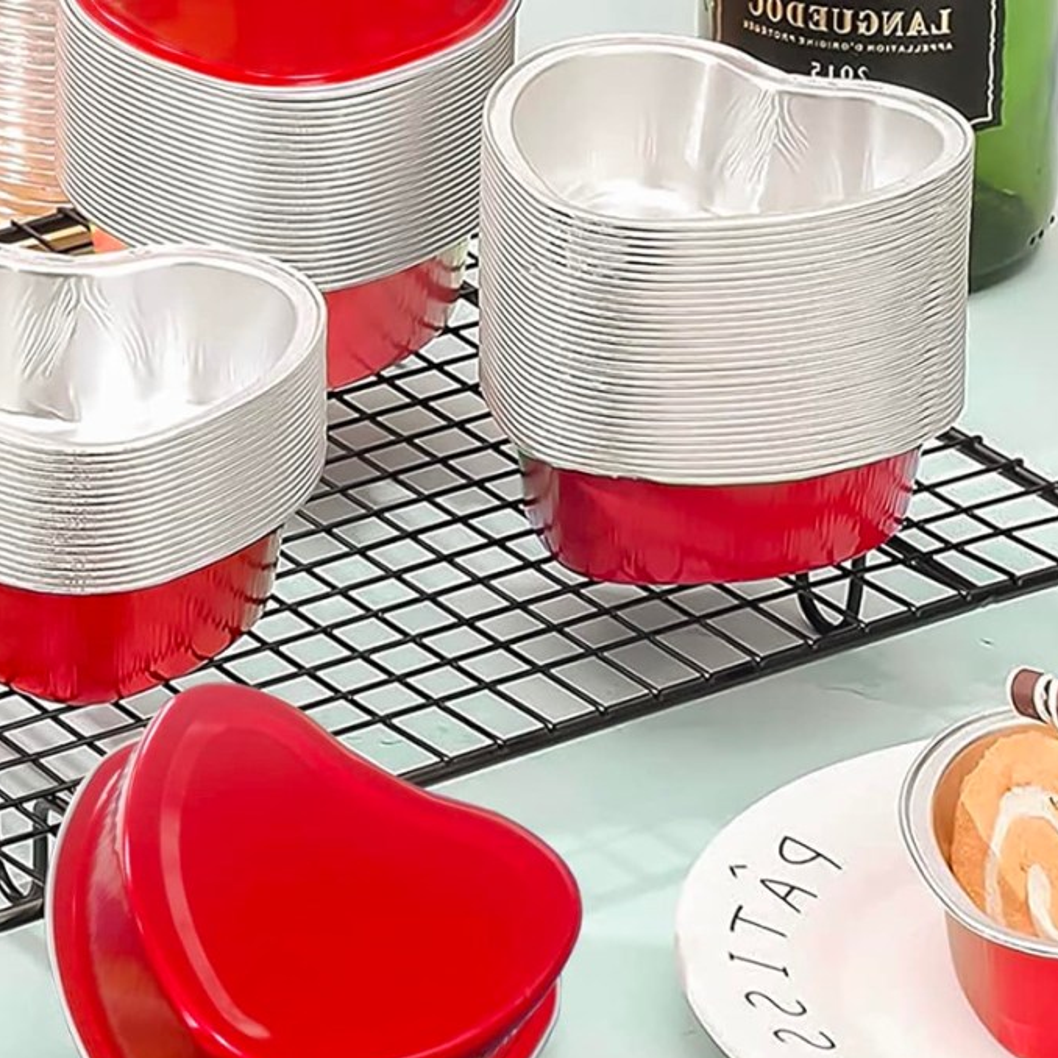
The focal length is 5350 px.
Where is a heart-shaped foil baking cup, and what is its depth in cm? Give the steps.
Location: (297, 943)
Edge pixels: (58, 843), (537, 1049)
Span in the image = √((537 - 58)² + (1049 - 843)²) = 521 px
Physical span ≈ 8.8 cm
Depth = focal length × physical span / span in the image = 5350 × 8.8 / 521 = 90.4 cm
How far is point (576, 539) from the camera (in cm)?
101.0
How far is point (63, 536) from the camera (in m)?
0.934
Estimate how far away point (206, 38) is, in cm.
104.4
